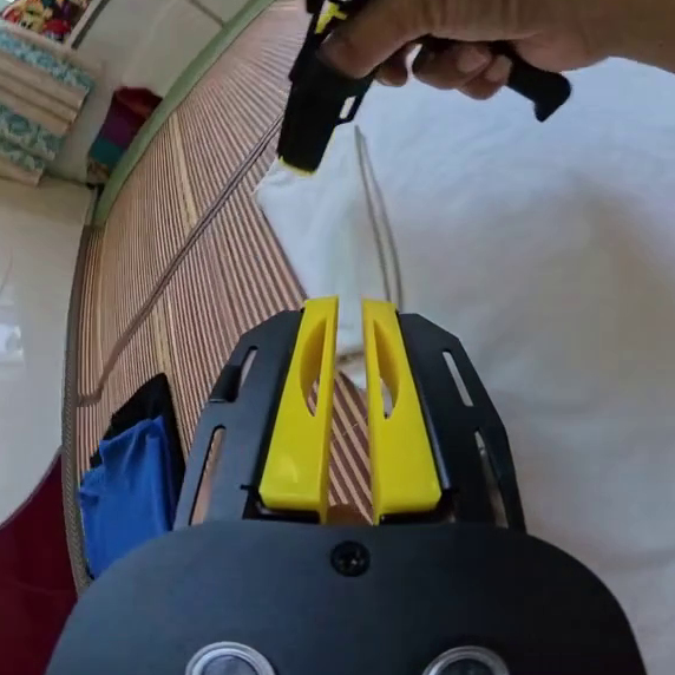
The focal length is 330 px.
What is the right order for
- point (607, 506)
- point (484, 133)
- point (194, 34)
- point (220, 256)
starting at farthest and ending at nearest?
point (194, 34), point (220, 256), point (484, 133), point (607, 506)

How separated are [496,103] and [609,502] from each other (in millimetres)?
390

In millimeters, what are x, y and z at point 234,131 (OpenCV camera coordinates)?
(-257, -500, 694)

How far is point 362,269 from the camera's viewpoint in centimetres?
33.8

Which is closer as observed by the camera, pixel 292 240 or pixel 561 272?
pixel 561 272

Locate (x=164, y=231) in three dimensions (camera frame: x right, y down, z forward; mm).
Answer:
(-474, -280, 804)

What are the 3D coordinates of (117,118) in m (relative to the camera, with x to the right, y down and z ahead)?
(-1.274, -1.216, 1.383)

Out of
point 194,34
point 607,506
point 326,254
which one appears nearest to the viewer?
point 607,506

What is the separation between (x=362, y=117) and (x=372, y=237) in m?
0.197

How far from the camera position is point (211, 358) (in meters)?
0.532

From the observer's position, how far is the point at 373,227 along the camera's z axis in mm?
341

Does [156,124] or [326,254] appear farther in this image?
[156,124]

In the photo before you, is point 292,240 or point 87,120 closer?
point 292,240

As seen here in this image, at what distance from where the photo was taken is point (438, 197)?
30.5 centimetres

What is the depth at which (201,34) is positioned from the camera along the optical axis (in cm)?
123.0

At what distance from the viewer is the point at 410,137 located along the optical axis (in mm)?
338

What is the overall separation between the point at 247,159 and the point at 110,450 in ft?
2.147

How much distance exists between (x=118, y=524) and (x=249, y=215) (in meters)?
0.692

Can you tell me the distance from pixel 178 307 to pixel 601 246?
2.319ft

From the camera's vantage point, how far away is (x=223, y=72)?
924 millimetres

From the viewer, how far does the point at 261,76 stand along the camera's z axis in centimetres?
69.4

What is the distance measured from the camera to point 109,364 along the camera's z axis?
877 mm

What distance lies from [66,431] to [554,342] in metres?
1.264
